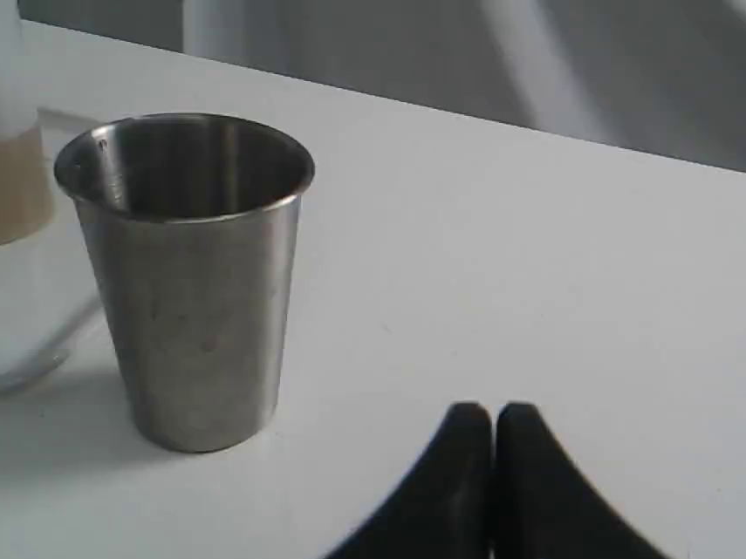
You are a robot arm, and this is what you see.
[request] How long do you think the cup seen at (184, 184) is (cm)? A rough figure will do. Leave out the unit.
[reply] 14
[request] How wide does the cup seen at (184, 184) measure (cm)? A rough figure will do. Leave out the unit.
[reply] 7
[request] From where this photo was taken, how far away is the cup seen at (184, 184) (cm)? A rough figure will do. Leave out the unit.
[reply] 33
